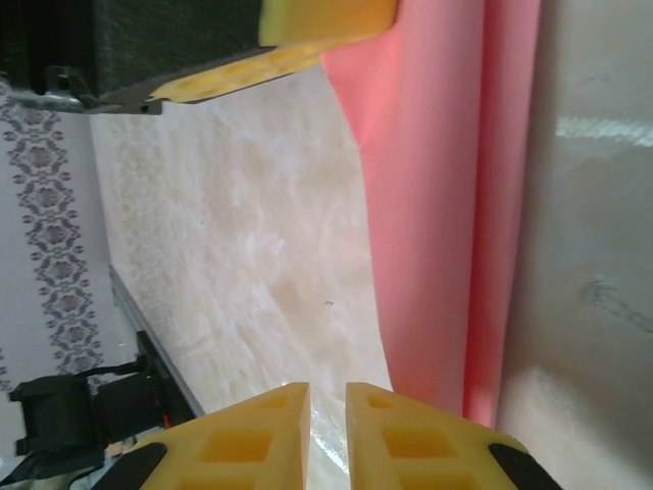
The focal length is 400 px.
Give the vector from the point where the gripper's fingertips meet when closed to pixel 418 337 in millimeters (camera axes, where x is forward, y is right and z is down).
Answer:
(11, 23, -12)

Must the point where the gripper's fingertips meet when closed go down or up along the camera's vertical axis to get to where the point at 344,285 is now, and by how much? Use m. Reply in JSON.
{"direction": "up", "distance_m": 0.022}

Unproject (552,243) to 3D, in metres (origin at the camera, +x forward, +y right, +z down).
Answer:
(0.085, 0.048, -0.001)

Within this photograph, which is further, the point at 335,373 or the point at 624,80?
the point at 335,373

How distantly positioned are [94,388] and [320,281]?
0.383m

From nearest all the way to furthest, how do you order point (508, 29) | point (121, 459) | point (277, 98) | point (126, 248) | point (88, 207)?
point (121, 459) < point (508, 29) < point (277, 98) < point (126, 248) < point (88, 207)

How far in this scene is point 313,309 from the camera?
0.168 metres

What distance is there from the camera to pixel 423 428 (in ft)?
0.228

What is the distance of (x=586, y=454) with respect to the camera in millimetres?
87

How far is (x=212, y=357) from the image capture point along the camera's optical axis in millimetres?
292

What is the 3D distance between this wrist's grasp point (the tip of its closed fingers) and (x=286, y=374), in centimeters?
11.1

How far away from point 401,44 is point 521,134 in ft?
0.110

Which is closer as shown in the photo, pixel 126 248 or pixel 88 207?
pixel 126 248

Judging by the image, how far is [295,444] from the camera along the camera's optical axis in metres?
0.068

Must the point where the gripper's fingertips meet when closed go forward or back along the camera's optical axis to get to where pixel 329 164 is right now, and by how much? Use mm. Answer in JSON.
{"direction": "forward", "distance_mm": 49}

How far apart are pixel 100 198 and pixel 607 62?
0.663 metres

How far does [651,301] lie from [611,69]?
0.140ft

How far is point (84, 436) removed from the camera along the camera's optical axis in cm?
36.4

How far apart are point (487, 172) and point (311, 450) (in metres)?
0.158

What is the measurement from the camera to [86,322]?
0.647 metres

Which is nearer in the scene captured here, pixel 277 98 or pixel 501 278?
pixel 501 278

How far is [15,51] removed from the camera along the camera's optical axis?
0.232ft

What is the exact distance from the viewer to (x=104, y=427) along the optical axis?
38.5 centimetres

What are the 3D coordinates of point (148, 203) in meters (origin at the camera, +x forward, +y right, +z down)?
(0.366, -0.163, -0.042)

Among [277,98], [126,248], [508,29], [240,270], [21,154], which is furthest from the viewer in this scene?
[21,154]

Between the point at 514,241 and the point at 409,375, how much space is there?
0.147 feet

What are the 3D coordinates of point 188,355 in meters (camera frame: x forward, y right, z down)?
(0.348, -0.121, 0.093)
